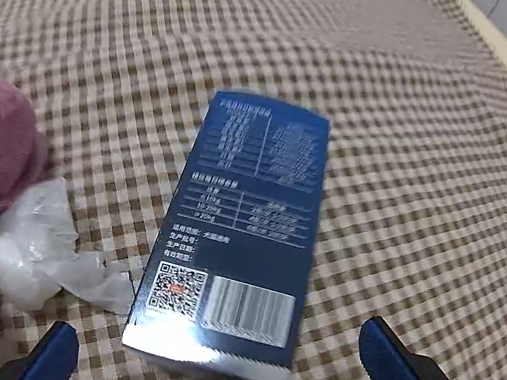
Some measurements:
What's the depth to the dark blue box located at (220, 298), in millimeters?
110
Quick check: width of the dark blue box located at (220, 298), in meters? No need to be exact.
0.05
